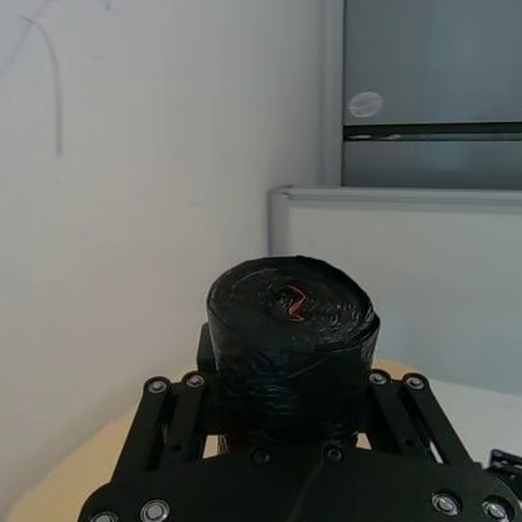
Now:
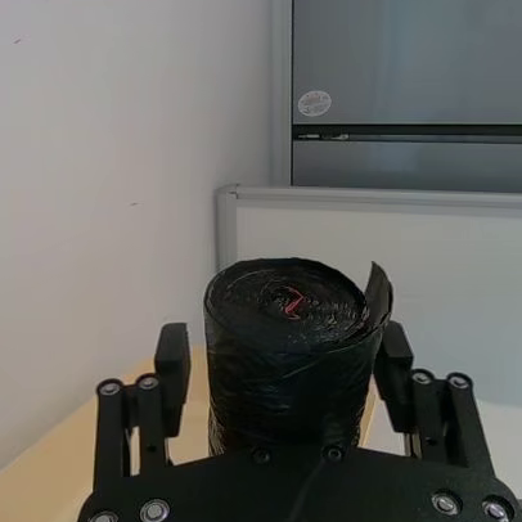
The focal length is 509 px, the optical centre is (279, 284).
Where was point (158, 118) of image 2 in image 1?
[217, 123]
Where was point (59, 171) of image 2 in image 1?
[129, 174]
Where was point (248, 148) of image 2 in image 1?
[300, 150]
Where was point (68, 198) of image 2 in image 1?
[137, 199]
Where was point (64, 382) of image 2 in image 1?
[131, 368]
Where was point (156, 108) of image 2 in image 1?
[215, 114]
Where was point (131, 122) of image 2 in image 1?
[193, 128]
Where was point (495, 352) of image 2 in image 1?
out of view
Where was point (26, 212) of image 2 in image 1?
[101, 212]
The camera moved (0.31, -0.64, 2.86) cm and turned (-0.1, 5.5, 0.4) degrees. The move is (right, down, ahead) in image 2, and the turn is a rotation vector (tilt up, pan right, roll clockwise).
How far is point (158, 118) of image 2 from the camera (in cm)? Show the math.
Same point in image 1: (217, 123)
Lens distortion: small
Corrected for the turn = (217, 123) rotated by (0.1, -5.5, -0.4) degrees = (165, 120)
Shift in x = 165 - 158 = 7 px, too small to triangulate
Depth by eye ≈ 62.3 cm
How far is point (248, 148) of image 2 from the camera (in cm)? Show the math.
Same point in image 1: (300, 150)
Lens distortion: small
Corrected for the turn = (300, 150) rotated by (0.1, -5.5, -0.4) degrees = (250, 149)
Shift in x = 250 - 248 = 2 px, too small to triangulate
Depth by eye ≈ 92.5 cm
